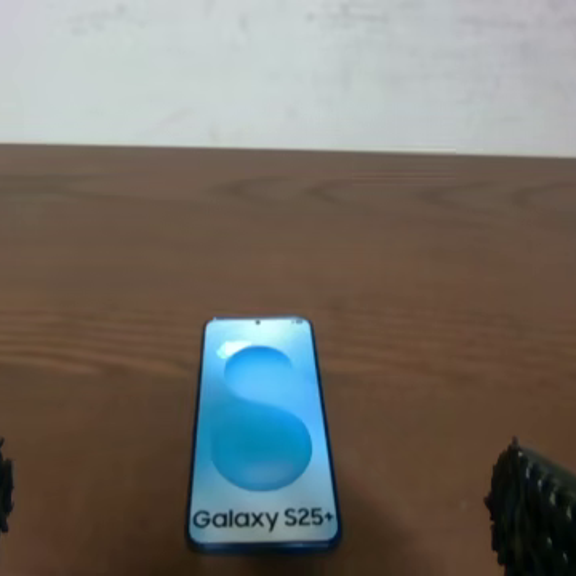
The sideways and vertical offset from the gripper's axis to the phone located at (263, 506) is 0.4 centimeters to the right and 13.6 centimeters down.
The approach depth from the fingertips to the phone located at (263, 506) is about 11.1 centimeters.
